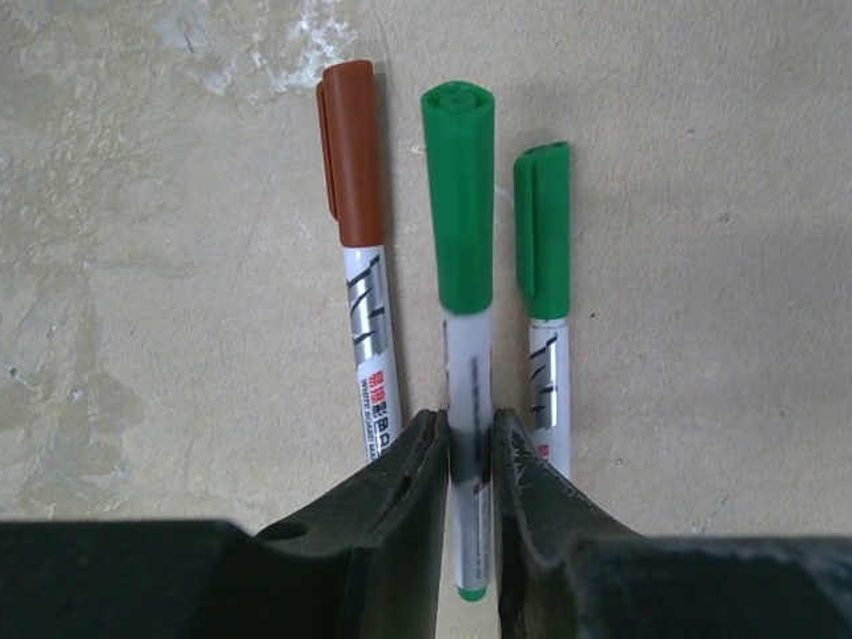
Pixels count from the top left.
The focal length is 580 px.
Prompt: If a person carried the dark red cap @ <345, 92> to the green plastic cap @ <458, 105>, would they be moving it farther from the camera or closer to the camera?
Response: Closer

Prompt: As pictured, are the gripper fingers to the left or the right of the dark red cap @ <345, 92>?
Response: Right

